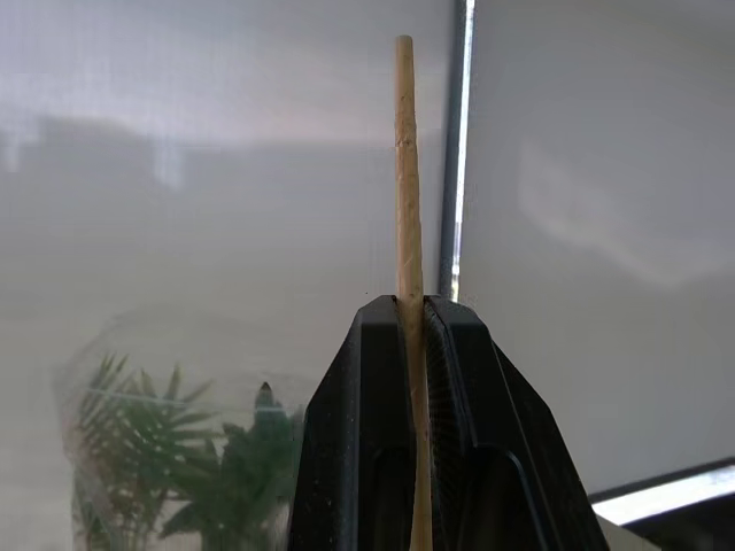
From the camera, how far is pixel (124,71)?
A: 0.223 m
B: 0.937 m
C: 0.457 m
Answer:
C
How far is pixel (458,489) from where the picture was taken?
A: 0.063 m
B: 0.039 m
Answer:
A
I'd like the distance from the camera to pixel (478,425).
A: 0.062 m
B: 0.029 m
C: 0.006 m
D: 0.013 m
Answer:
A
